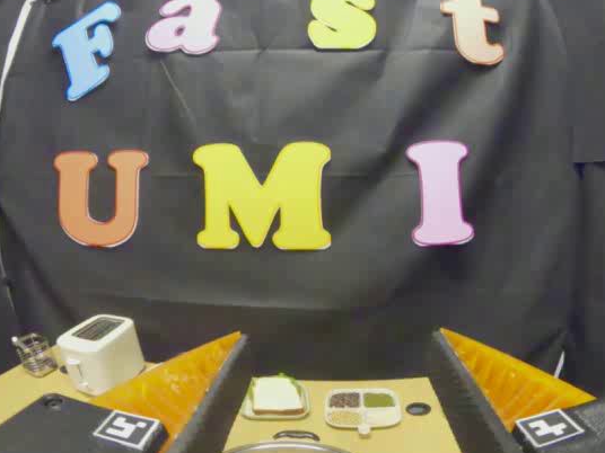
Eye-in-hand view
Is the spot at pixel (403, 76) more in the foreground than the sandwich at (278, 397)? No.
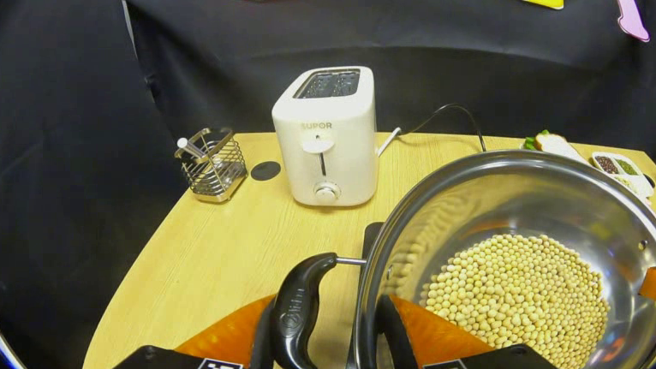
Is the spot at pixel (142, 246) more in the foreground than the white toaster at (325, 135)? No.
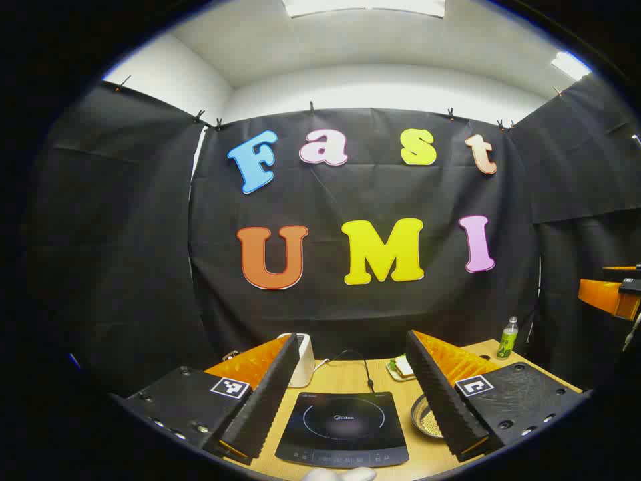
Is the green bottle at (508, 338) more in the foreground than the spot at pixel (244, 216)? Yes.
